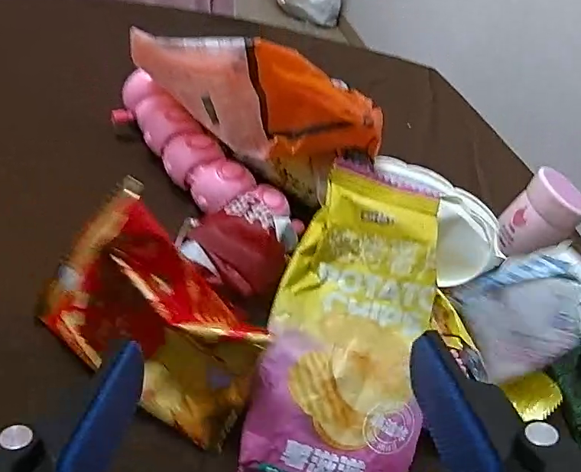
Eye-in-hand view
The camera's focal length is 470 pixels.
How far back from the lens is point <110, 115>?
Around 27.0 cm.

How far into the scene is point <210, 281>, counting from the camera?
The camera is 18.6 cm from point <210, 281>.

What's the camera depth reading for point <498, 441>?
Depth: 7.5 cm.

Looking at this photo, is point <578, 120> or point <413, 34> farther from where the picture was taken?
I'd go with point <413, 34>.

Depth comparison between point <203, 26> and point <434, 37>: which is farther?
That would be point <434, 37>.

